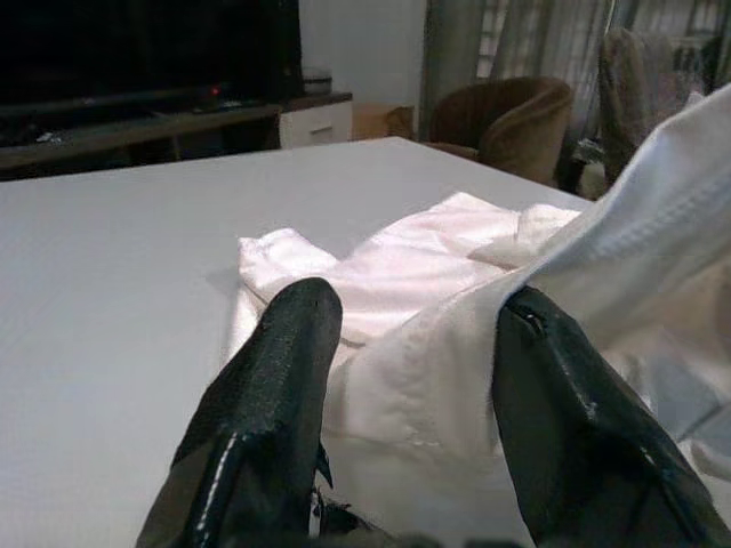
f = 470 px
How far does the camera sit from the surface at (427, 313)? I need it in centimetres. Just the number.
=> 10.2
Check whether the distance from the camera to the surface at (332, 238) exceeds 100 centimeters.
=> no
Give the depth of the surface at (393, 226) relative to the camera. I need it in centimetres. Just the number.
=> 39.3
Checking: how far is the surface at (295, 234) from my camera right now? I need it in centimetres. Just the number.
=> 36.3
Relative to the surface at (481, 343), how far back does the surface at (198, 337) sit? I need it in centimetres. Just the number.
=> 20.3
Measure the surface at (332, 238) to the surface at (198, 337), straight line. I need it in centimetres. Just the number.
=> 16.9
